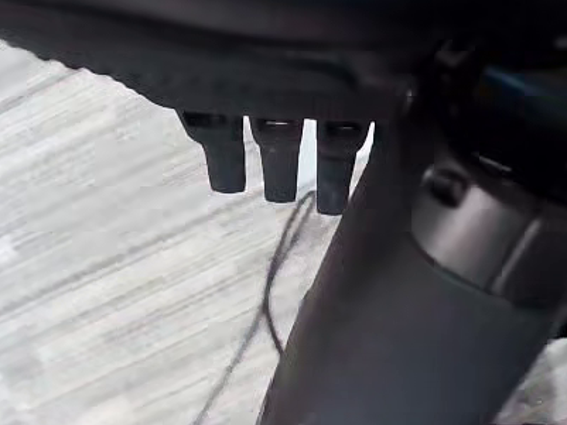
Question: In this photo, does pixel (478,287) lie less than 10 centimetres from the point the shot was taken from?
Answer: yes

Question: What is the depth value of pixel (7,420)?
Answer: That's 74.7 centimetres.

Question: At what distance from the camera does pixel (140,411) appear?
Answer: Somewhere near 70.5 centimetres.

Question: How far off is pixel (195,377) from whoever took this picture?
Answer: I'd say 69.1 centimetres.

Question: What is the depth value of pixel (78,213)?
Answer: Maybe 74.4 centimetres.

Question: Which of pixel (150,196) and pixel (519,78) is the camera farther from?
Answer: Pixel (150,196).

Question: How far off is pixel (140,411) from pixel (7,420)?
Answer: Just about 22.0 centimetres.

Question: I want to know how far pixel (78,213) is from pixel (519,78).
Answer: Somewhere around 77.6 centimetres.

